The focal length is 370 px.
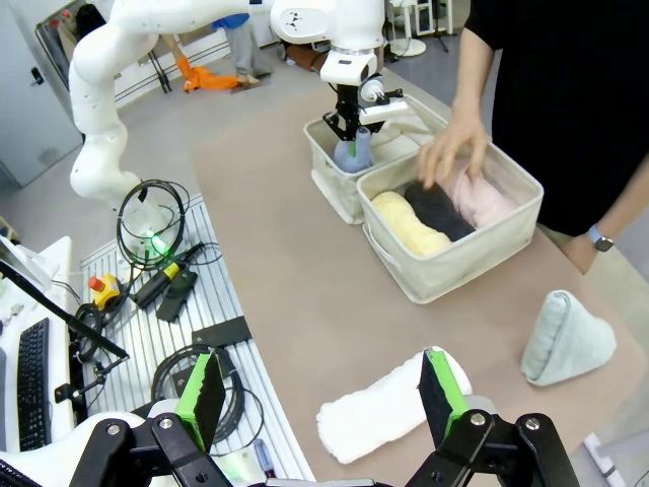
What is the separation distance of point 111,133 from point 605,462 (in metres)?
2.018

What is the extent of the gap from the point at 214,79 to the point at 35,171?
2411 mm

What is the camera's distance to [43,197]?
2960mm

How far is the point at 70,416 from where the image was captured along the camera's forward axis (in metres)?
0.682

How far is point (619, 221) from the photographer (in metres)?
0.553

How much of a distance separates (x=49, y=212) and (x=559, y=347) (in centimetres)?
375.5

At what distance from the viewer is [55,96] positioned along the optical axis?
9.435ft

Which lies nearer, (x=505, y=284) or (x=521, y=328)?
(x=521, y=328)

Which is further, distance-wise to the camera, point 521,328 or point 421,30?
point 421,30

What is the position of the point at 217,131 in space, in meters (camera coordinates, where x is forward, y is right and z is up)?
(2.721, -0.854, 0.953)

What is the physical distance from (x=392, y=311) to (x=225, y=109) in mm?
2819

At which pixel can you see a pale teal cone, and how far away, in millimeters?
(568, 341), 405 millimeters

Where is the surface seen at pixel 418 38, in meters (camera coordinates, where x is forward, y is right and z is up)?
(3.229, 0.942, 2.176)

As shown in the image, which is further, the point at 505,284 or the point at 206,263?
the point at 206,263

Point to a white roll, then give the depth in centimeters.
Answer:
(390, 406), 46.9 centimeters

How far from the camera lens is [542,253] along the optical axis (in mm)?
636

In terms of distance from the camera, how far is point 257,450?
65.0cm

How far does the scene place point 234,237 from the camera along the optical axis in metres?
0.809

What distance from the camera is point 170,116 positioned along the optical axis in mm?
3079
